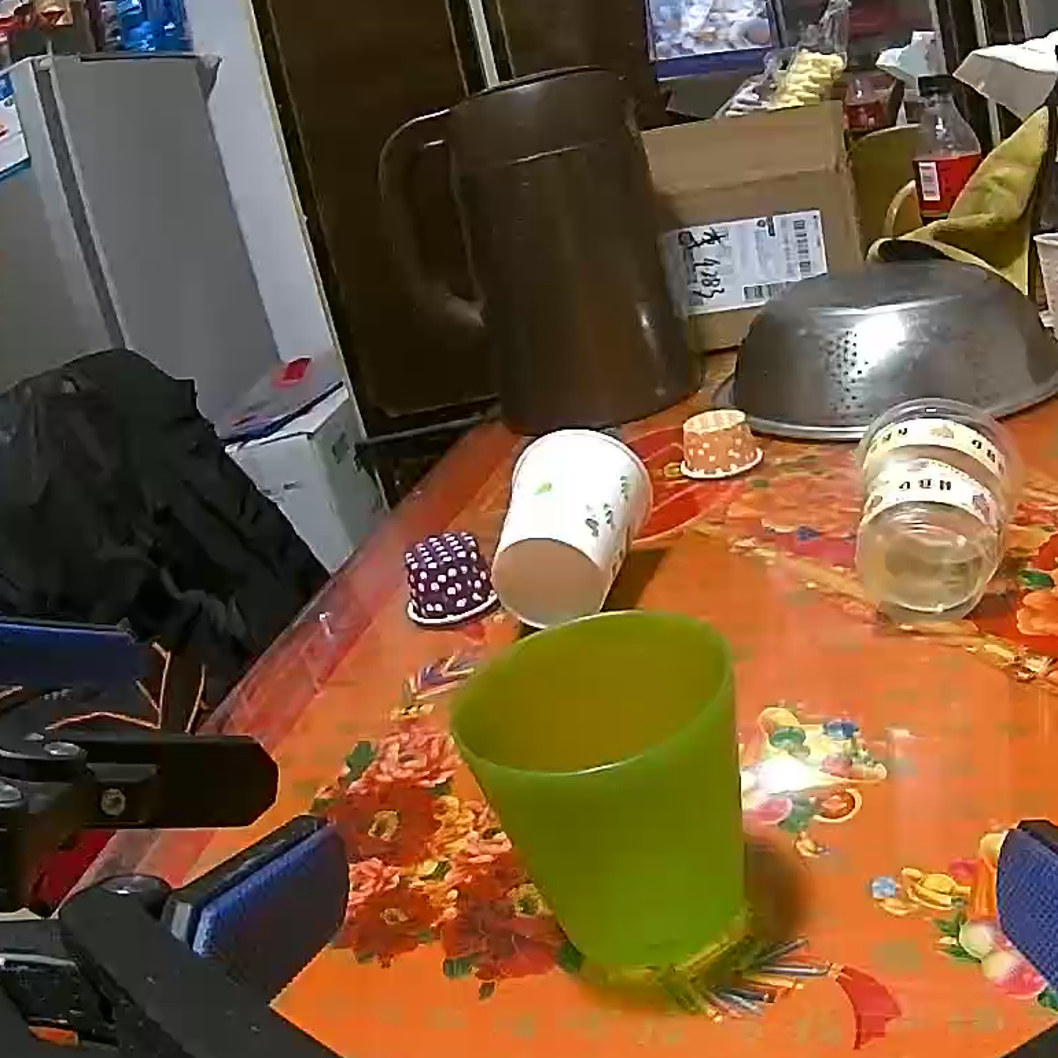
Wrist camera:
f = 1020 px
**If a robot misplaced the brown jug onto the steel colander's location, which direction in the image fixes it, left or right?**
Left

**If the steel colander and the white paper cup near (x=577, y=513) swapped places, on which side of the white paper cup near (x=577, y=513) would the steel colander then be in the image, right or left?**
Left

**A robot must reject the incorrect claim about distance to the camera. Which does it reject: the green plastic cup near (x=592, y=736) is nearer or the brown jug is nearer?**
The brown jug is nearer

**Consider two claims. First: the brown jug is farther from the lens than the white paper cup near (x=577, y=513). Second: the white paper cup near (x=577, y=513) is farther from the lens than the brown jug. Which one is wrong, the first claim or the second claim?**
The second claim

